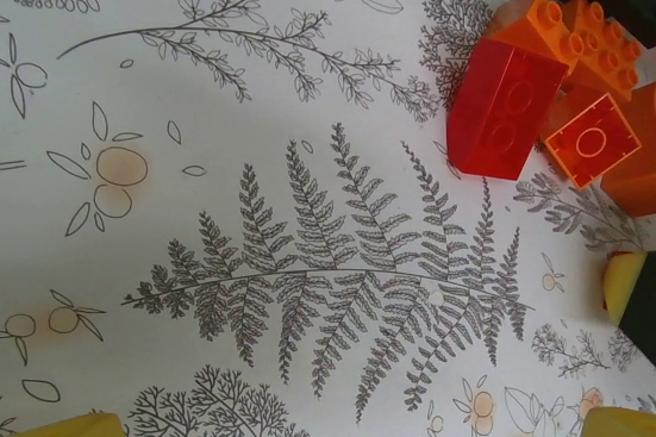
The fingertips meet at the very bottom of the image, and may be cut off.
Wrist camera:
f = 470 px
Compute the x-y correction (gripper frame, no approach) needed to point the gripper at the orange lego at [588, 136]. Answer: 0.11 m right, 0.03 m up
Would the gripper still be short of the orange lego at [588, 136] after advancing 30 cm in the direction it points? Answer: no
